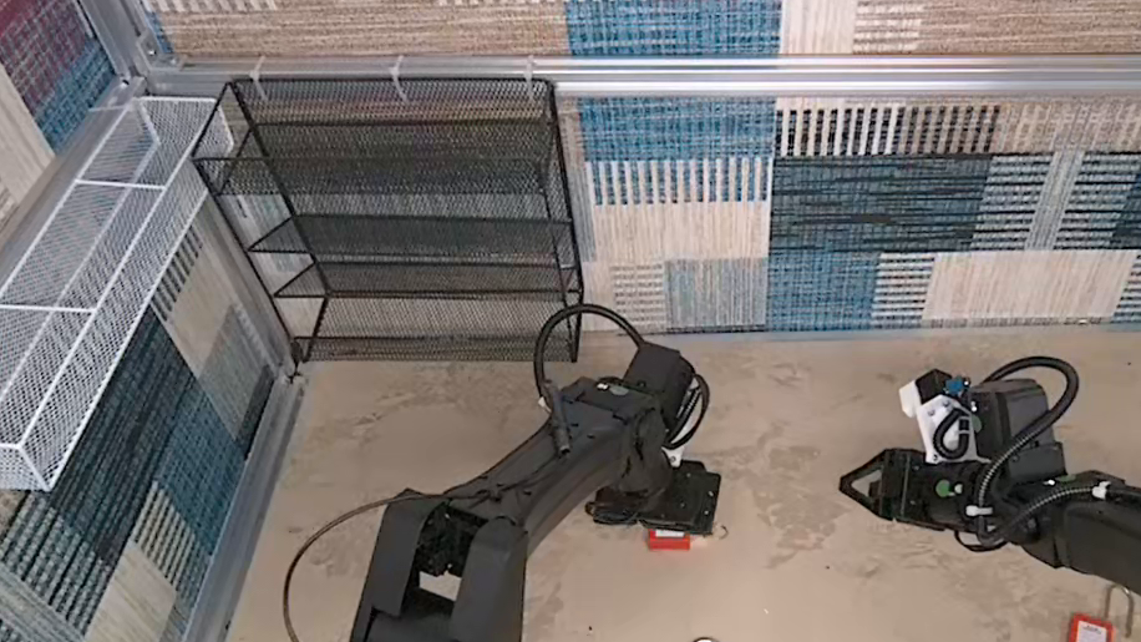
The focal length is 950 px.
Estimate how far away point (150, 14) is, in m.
0.92
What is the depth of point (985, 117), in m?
1.06
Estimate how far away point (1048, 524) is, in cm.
71.7
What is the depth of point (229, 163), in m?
0.95
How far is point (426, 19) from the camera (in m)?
0.94
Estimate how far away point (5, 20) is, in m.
0.79
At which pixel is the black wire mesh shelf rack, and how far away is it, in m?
(385, 218), 1.127 m
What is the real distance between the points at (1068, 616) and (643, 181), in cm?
67.2
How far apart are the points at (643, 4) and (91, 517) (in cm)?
71.5
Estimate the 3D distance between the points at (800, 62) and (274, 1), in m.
0.53
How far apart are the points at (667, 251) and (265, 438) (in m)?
0.56
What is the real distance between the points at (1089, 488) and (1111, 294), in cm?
63.9
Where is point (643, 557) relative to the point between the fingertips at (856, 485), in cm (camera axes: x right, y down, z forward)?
-22.1, 8.3, 6.7
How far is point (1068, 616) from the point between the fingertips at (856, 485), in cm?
26.0
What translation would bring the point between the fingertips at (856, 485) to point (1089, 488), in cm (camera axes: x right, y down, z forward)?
13.5, -1.3, -24.9
